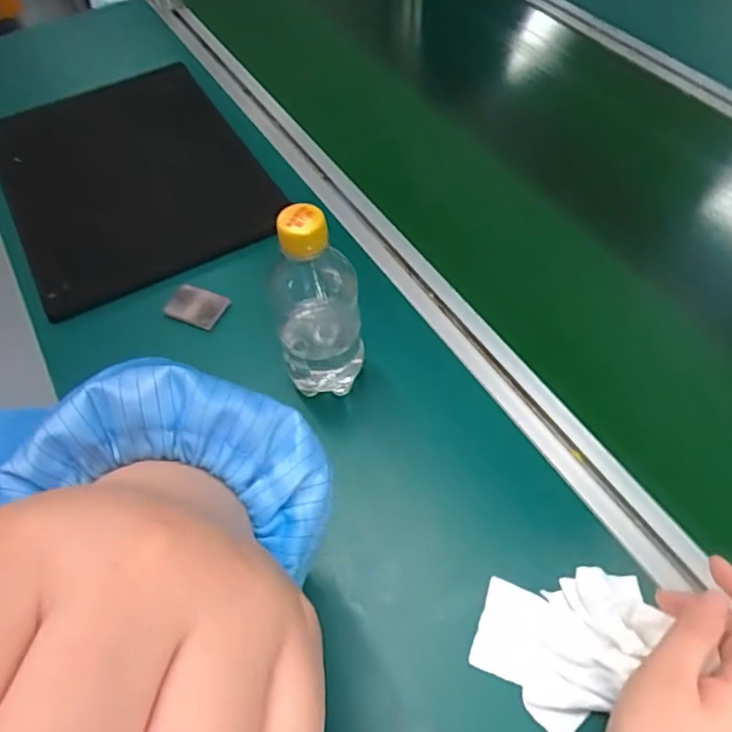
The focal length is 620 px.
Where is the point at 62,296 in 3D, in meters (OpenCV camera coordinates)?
(-0.276, -0.064, 0.562)

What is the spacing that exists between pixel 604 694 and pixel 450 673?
3.37 inches

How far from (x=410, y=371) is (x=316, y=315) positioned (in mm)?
88

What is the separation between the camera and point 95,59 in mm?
904

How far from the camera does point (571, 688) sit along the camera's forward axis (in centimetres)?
34.8

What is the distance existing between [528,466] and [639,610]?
12.6cm

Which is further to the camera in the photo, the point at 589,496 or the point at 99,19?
the point at 99,19

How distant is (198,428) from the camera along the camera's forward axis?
19.7cm

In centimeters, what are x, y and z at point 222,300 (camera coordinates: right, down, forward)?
(-12.4, -5.6, 53.2)

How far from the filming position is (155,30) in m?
0.825

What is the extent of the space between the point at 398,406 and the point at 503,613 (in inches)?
6.63

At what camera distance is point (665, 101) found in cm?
67.7

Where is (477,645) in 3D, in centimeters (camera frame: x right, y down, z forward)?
(6.8, 17.0, 37.4)

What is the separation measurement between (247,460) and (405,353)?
308 mm

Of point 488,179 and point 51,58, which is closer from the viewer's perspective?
point 51,58

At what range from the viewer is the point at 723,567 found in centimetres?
34.0

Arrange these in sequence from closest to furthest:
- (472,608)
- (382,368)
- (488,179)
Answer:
(472,608) → (382,368) → (488,179)

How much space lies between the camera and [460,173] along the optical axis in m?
1.177

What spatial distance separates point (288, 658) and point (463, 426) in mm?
372

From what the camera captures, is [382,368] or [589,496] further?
[382,368]

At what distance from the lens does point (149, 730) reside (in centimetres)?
9.3

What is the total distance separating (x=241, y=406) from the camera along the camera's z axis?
20.0 centimetres

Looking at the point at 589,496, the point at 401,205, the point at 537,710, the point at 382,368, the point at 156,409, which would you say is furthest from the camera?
the point at 401,205
